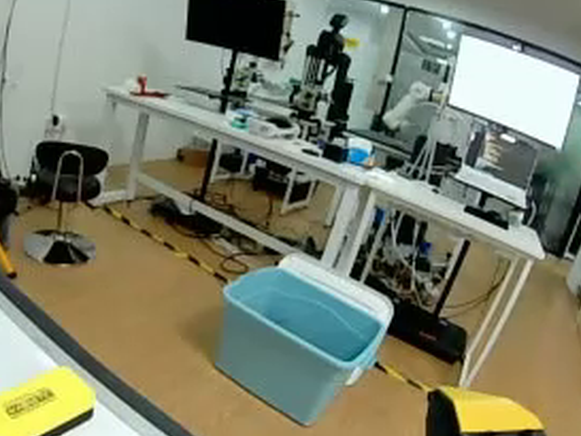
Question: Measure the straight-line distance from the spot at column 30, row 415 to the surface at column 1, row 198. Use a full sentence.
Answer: The estimated distance from the surface at column 1, row 198 to the spot at column 30, row 415 is 1.93 m.

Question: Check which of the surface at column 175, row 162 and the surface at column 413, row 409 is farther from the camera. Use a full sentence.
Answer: Between the surface at column 175, row 162 and the surface at column 413, row 409, the greater distance from the camera belongs to the surface at column 175, row 162.

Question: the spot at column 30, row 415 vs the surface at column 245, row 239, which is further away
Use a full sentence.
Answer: Measured from the camera, the farther of the spot at column 30, row 415 and the surface at column 245, row 239 is the surface at column 245, row 239.

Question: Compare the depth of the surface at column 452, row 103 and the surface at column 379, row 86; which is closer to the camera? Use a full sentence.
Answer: For the surface at column 452, row 103 versus the surface at column 379, row 86, closer to the camera is the surface at column 452, row 103.

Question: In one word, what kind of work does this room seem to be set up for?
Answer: Robotics

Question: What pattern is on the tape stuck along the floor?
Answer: The tape has black and yellow stripes.

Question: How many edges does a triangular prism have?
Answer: A triangular prism has nine edges.

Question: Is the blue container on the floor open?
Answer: Yes, the blue container is open and you can see inside it.

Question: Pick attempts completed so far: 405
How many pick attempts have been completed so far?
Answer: So far, 405 pick attempts have been completed.

